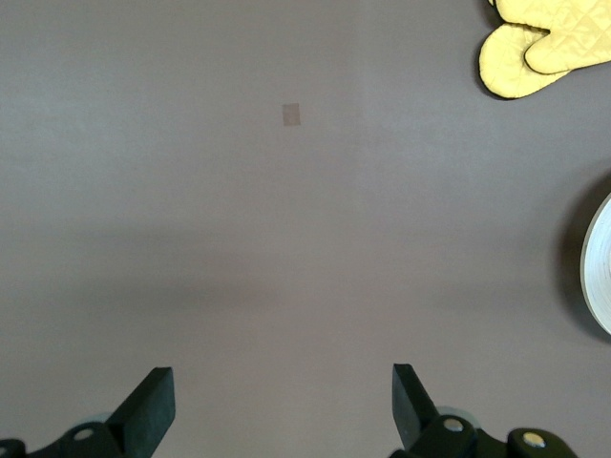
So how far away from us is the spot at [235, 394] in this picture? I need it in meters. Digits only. 0.579
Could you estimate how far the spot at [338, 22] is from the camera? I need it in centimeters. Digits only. 49.9
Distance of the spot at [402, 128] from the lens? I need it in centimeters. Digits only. 52.3
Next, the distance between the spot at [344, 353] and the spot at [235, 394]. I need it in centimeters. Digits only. 18.3
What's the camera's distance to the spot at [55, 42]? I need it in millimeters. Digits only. 494
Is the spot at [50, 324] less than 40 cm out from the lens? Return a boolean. False
